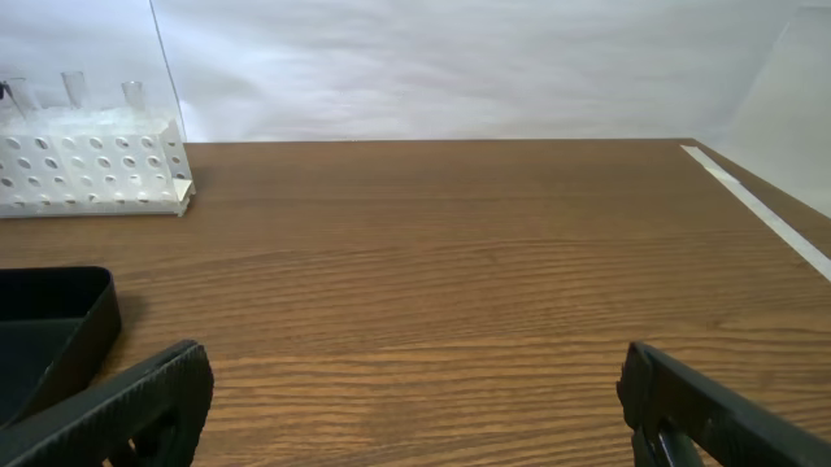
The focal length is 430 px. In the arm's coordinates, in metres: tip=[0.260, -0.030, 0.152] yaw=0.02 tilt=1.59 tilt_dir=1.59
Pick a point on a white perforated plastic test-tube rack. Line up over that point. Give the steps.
White perforated plastic test-tube rack: at (91, 162)
Going straight down, the gripper lands: below the picture
Offset right in the picture ≈ -0.318 m
Offset up in the picture ≈ 0.281 m
Picture right, in the arm's axes = (cos(yaw), sin(yaw)) = (cos(0.02), sin(0.02)) = (1.000, 0.020)
Picture up, in the arm's axes = (-sin(yaw), cos(yaw)) = (-0.020, 1.000)
Move = offset right * picture right + offset up * picture up = -0.318 * (1.000, 0.020) + 0.281 * (-0.020, 1.000) = (-0.324, 0.275) m
Target = tip + move = (0.260, -0.030) + (-0.324, 0.275) = (-0.064, 0.245) m
Length of the move = sqrt((-0.324)^2 + 0.275^2) = 0.425 m
Lined up to begin with (within 0.02 m)? 0.425 >= 0.02, so no
